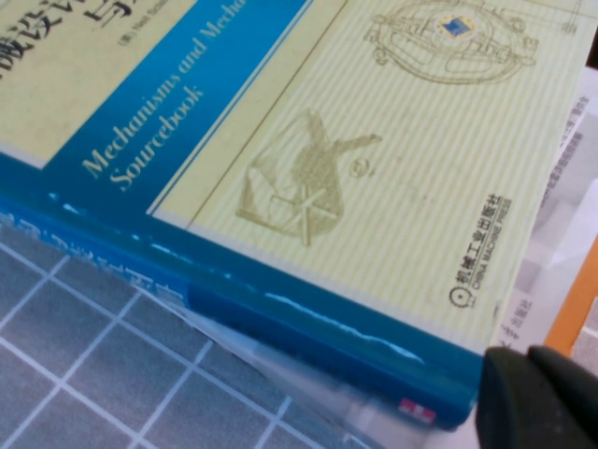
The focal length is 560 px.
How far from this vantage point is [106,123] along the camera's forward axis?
205 millimetres

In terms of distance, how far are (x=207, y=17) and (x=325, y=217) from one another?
11.2cm

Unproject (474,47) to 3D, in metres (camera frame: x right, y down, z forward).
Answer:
(0.071, -0.076, 0.222)

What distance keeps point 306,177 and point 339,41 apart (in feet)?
0.228

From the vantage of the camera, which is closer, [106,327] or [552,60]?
[552,60]

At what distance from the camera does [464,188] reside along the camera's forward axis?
7.33 inches

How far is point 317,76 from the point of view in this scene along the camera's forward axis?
0.215m

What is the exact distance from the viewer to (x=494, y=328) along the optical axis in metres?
0.161

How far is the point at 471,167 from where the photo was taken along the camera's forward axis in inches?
7.50

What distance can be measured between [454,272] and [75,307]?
0.215 metres

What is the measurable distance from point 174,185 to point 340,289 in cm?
6.7

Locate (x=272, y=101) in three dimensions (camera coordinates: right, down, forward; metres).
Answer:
(-0.008, -0.051, 0.209)

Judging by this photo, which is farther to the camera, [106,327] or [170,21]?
[106,327]

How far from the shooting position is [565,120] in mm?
203

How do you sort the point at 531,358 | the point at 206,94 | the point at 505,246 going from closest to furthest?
the point at 531,358, the point at 505,246, the point at 206,94

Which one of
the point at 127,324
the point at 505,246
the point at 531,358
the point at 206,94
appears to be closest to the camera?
the point at 531,358

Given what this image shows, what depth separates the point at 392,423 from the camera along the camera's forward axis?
0.566ft

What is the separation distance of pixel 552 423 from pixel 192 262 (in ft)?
0.391

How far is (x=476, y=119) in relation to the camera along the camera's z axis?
0.663 ft

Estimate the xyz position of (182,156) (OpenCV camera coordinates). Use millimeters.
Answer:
(-39, -29, 196)

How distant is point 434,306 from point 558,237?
69 millimetres

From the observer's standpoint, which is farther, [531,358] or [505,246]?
[505,246]

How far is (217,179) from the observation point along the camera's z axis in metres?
0.190
